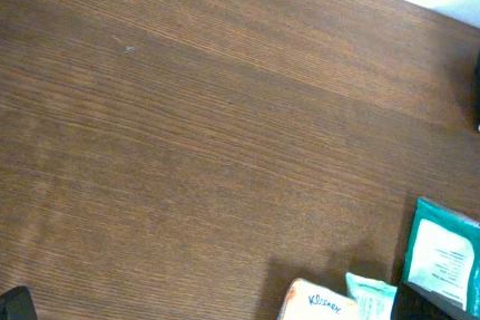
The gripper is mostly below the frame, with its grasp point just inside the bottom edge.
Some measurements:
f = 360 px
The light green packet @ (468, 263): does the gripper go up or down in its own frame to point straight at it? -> Down
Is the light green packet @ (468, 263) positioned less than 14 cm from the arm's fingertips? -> No
